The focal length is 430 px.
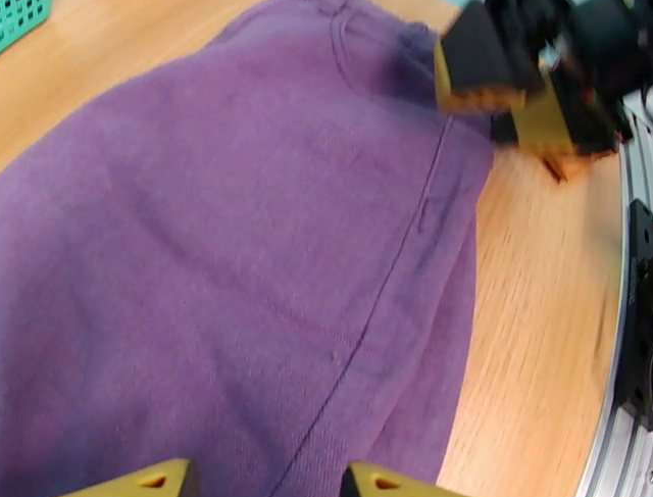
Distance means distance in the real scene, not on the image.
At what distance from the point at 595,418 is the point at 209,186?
0.793 feet

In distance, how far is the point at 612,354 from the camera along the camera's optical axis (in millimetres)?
213

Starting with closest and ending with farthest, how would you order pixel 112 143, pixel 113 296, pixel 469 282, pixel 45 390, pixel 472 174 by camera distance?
pixel 45 390
pixel 113 296
pixel 112 143
pixel 469 282
pixel 472 174

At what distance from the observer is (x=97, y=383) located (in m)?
0.14

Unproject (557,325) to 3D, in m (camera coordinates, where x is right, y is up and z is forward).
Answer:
(0.133, -0.041, 0.214)

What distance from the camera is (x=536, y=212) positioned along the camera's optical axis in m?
0.25

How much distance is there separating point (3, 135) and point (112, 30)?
128 mm

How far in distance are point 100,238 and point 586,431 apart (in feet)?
0.87

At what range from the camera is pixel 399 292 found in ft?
0.62

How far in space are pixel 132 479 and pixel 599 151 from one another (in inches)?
10.32

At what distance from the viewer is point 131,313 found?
0.515 feet

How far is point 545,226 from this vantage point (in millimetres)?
249

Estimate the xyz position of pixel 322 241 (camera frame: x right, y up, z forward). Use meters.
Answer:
(-0.002, 0.003, 0.191)

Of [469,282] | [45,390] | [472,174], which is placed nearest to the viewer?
[45,390]

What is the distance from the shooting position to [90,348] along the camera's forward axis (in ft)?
0.48

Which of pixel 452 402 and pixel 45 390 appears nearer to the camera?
pixel 45 390

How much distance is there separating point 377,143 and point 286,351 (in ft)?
0.41

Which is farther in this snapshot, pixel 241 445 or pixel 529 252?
pixel 529 252

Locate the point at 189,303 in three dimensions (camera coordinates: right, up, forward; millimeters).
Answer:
(-55, -22, 164)

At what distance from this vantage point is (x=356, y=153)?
22.3cm

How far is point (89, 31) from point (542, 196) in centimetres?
36.3

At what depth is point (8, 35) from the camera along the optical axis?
0.769ft

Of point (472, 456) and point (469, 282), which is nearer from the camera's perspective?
point (472, 456)
